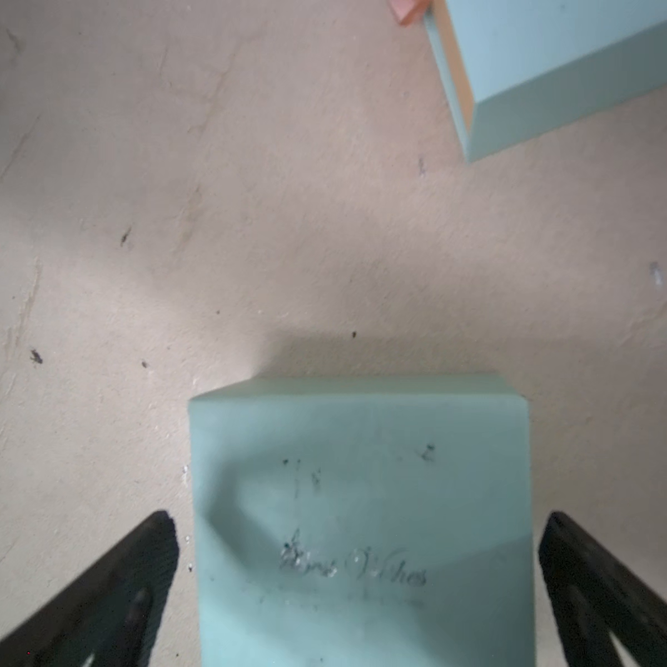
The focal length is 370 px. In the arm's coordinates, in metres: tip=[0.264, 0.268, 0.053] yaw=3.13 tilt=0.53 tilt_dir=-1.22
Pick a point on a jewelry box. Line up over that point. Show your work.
Jewelry box: at (362, 462)
Spot straight below the gripper: (360, 544)
Offset right in the picture: about 0.000 m
Offset up in the picture: about 0.019 m
Picture right, in the arm's axes = (cos(yaw), sin(yaw)) = (cos(3.13), sin(3.13)) = (-1.000, 0.012)
Picture up, in the arm's axes = (-sin(yaw), cos(yaw)) = (-0.012, -1.000)
Move = offset right * picture right + offset up * picture up = 0.000 * (-1.000, 0.012) + 0.019 * (-0.012, -1.000) = (0.000, -0.019) m
Goal = tip + move = (0.264, 0.268) + (0.000, -0.019) = (0.264, 0.249) m
Distance to move = sqrt(0.000^2 + (-0.019)^2) = 0.019 m
Lined up already (within 0.02 m)? 0.019 < 0.02, so yes
